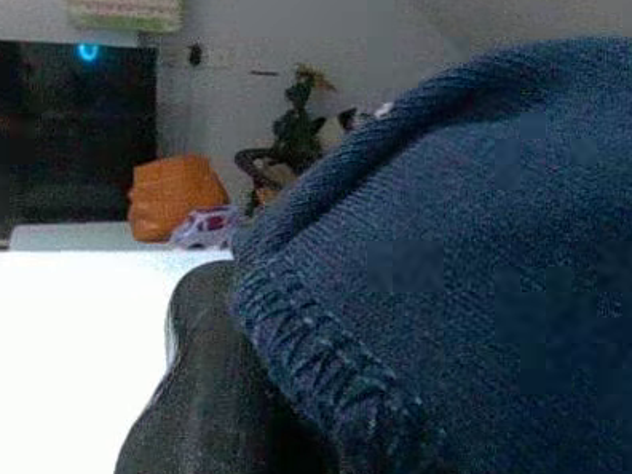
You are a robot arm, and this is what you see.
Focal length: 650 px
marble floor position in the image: Not in frame.
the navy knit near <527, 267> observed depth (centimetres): 6.2
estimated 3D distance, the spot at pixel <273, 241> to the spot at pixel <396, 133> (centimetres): 1.7
